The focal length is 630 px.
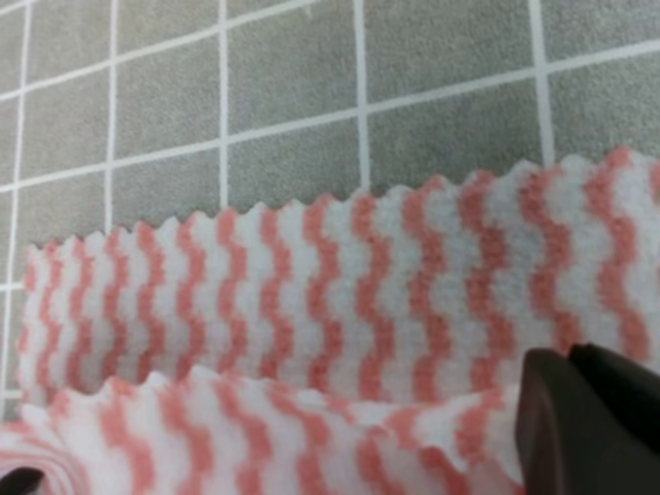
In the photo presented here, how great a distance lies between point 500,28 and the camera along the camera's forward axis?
0.160m

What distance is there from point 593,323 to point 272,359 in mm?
82

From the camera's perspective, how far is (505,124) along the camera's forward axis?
0.155m

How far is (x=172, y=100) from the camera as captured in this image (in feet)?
0.687

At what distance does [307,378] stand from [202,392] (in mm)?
31

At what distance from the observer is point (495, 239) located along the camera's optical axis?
0.151m

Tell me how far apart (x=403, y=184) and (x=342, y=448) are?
69 millimetres

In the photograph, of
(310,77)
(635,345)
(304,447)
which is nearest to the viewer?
(635,345)

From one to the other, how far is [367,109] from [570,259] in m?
0.068

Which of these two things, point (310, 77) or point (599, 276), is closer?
point (599, 276)

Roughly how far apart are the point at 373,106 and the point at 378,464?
0.094 metres

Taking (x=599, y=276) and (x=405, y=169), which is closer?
(x=599, y=276)

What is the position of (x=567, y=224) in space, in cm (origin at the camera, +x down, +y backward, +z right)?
(-0.9, -14.4, 5.7)

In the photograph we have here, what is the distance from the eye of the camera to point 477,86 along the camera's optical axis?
160 millimetres

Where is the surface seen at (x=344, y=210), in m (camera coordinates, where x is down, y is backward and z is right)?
(-0.015, -0.171, 0.007)

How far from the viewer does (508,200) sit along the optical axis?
0.152 meters

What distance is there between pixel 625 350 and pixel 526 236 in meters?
0.033

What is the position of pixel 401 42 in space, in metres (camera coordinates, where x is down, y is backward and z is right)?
(-0.061, -0.172, 0.023)

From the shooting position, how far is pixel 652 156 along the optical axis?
13.9 cm

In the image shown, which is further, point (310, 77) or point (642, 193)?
point (310, 77)

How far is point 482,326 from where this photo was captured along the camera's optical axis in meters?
0.149

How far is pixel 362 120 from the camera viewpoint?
0.573 feet

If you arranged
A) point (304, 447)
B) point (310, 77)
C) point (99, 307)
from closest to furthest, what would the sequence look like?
point (304, 447)
point (310, 77)
point (99, 307)
